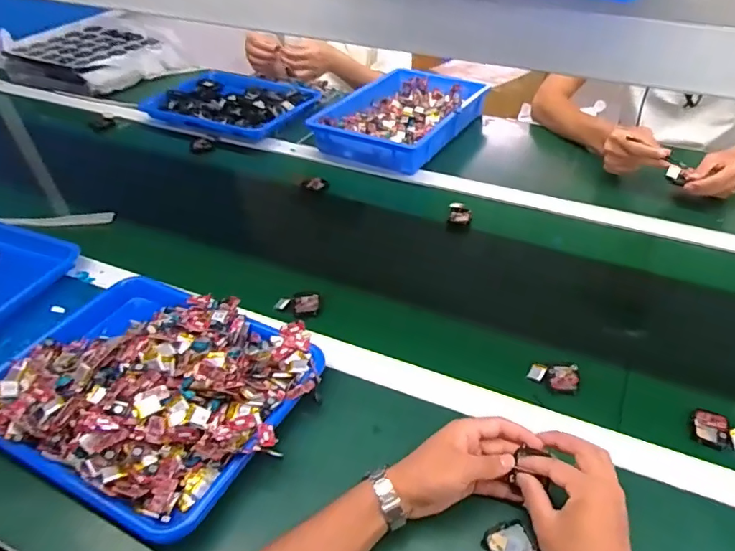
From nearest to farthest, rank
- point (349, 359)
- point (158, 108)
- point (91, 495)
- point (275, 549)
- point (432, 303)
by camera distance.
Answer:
point (275, 549) → point (91, 495) → point (349, 359) → point (432, 303) → point (158, 108)

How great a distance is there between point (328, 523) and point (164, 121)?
1005 millimetres

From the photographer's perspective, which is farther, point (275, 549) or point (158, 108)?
point (158, 108)

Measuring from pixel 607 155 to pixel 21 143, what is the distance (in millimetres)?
1453

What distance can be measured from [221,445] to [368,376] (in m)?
0.187

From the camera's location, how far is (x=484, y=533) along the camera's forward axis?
0.449 meters

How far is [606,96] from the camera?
62.14 inches

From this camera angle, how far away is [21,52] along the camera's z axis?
1354 mm

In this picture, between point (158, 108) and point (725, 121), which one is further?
point (158, 108)

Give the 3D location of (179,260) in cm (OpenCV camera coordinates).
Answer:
(-30.9, -2.3, 92.0)

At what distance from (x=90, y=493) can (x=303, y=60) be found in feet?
3.150

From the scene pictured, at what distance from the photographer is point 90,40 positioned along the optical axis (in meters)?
1.374

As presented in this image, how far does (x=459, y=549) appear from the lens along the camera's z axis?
1.451ft

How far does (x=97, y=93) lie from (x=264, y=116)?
0.440m

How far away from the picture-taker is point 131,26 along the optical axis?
1.415 m

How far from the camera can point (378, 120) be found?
1.058m

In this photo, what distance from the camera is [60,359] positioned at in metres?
0.637

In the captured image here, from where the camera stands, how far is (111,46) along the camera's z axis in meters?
1.362

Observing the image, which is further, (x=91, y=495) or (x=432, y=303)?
(x=432, y=303)

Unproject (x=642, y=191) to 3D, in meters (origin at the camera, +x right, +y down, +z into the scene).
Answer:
(0.508, -0.155, 0.891)

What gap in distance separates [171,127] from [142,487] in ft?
2.852

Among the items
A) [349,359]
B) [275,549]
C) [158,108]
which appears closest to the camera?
[275,549]

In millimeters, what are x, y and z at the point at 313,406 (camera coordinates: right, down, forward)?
(-56, 145, 571)
